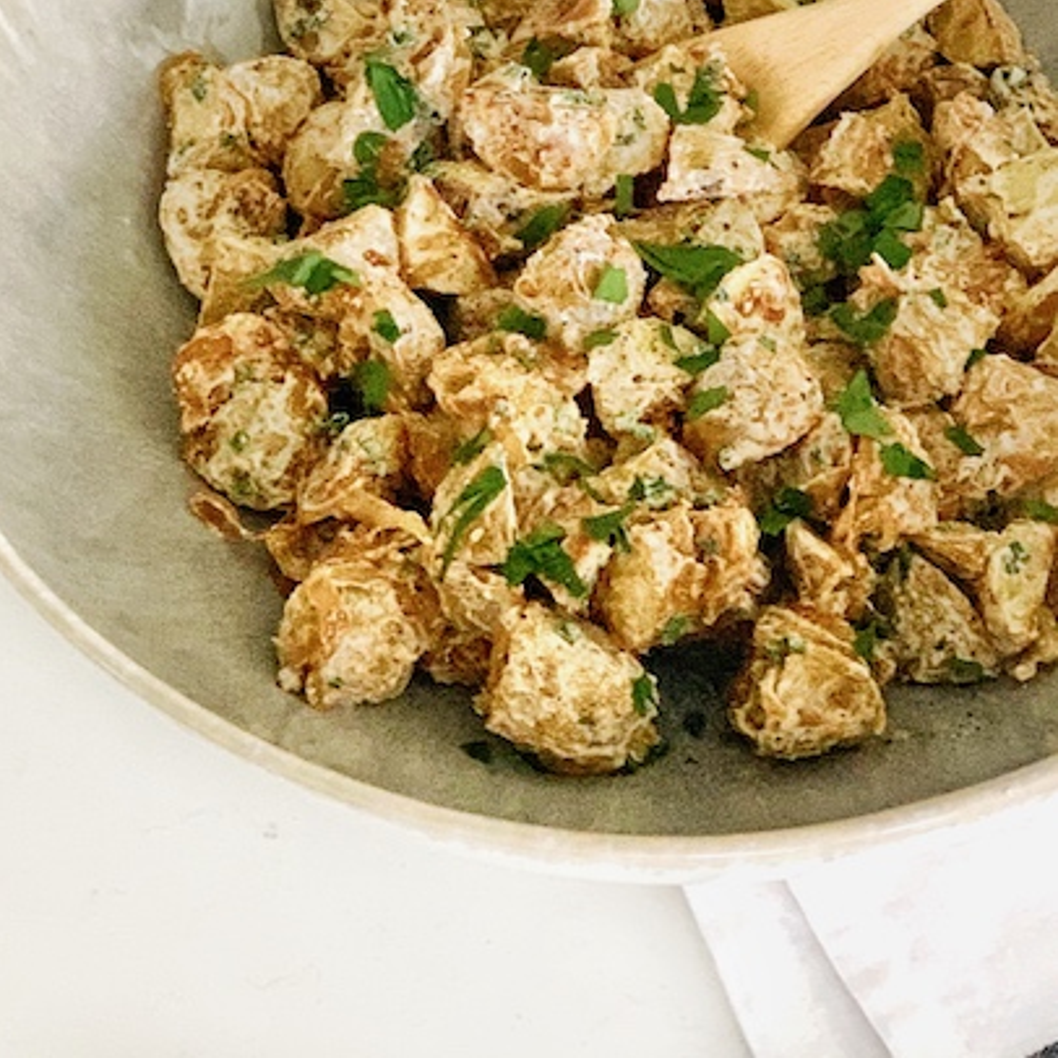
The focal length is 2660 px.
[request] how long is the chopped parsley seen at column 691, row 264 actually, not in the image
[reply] 2.0 centimeters
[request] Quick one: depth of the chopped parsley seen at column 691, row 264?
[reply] 52.3 centimeters
